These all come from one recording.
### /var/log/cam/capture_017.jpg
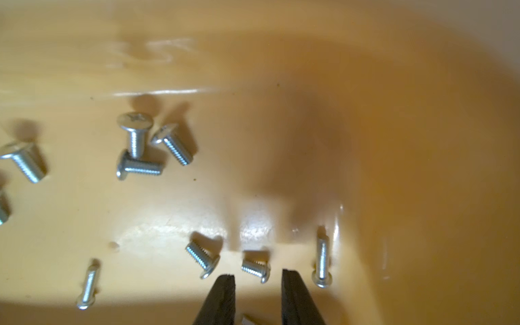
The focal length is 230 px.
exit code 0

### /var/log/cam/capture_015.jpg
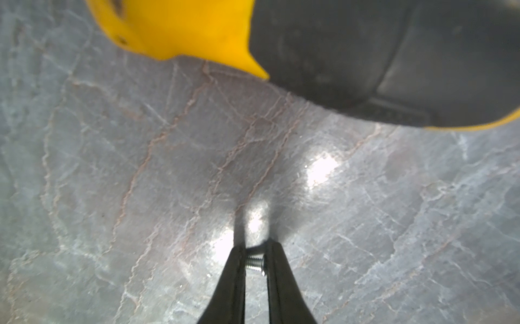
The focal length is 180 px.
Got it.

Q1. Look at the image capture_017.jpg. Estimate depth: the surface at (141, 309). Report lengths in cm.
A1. Roughly 12.3 cm from the viewpoint.

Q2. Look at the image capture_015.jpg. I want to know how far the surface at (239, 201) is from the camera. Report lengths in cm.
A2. Estimated at 8.7 cm.

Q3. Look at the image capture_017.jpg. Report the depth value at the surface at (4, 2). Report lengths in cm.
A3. The depth is 7.4 cm.

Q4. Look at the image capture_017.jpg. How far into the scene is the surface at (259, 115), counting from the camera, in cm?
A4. 8.7 cm from the camera.

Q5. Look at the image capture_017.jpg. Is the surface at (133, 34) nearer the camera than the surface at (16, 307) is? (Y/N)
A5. Y

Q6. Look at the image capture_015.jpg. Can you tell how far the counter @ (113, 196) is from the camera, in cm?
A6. I'd say 8.7 cm.

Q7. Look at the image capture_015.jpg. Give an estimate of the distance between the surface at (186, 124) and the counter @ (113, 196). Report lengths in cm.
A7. About 5.2 cm apart.

